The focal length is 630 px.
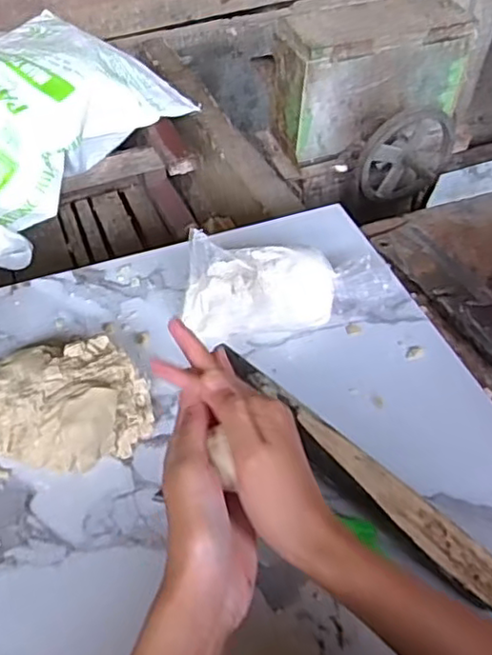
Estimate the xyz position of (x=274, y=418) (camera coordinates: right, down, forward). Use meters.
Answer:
(0.015, 0.048, 0.383)

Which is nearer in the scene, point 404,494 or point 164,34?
point 404,494

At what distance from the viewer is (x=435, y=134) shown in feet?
3.821

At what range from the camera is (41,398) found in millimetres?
578

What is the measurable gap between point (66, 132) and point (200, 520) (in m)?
0.887

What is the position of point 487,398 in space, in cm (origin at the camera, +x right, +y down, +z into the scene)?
(23.1, 6.0, 65.6)

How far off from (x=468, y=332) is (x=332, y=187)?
0.556 m

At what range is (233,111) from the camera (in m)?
1.868

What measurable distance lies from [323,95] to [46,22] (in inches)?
26.44

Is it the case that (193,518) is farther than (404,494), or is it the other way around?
(404,494)

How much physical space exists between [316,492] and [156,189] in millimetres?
1046

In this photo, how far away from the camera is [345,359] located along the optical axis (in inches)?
26.63

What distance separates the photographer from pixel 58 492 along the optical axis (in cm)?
58.6

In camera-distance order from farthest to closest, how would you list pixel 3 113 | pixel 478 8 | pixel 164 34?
pixel 478 8 > pixel 164 34 > pixel 3 113

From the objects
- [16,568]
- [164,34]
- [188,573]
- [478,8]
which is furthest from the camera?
[478,8]

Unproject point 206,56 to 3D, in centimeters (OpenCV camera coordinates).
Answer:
(-11.3, -77.9, 169.9)

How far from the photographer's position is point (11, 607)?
0.531 meters

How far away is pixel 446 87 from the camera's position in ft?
3.807

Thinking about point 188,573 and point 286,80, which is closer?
point 188,573

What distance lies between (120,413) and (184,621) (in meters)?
0.271

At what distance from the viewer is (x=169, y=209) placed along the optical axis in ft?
4.317

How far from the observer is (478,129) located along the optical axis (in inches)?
95.78

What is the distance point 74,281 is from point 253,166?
59.5 cm
